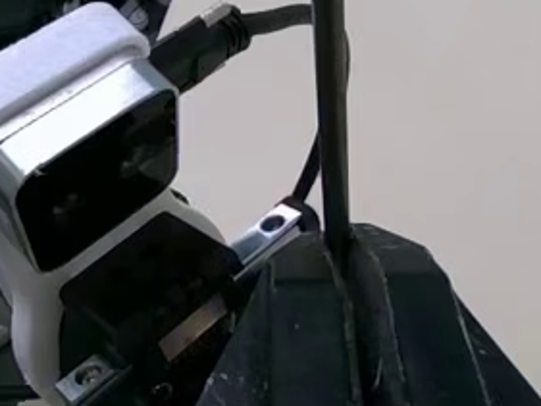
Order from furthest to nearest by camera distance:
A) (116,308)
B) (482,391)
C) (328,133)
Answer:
(116,308)
(328,133)
(482,391)

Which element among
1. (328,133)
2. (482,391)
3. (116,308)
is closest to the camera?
(482,391)

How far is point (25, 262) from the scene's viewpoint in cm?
17.0

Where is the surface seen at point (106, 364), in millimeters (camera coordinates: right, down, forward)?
(-37, 37, 172)

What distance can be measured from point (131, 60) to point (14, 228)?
0.042 meters

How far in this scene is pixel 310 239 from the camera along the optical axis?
8.9 cm

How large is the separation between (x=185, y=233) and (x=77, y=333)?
35mm

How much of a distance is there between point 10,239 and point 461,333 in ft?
0.388

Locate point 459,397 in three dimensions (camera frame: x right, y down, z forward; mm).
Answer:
(16, 17, 66)

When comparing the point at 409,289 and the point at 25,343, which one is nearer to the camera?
the point at 409,289

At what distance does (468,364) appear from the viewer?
0.069 metres

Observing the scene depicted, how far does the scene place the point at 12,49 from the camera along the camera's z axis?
153 mm

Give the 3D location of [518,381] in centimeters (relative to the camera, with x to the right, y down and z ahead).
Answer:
(2.2, 1.6, 6.9)

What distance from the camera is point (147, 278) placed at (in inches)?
7.14

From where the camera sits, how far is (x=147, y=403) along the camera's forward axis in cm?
17.3

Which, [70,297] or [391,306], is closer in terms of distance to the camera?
[391,306]

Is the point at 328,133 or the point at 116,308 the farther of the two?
the point at 116,308

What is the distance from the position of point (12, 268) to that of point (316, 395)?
12.7cm

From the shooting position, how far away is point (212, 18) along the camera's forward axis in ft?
0.604

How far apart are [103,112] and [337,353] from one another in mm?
95

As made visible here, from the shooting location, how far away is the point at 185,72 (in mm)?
178

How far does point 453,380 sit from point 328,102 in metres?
0.035

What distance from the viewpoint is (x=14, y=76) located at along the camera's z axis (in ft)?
0.489
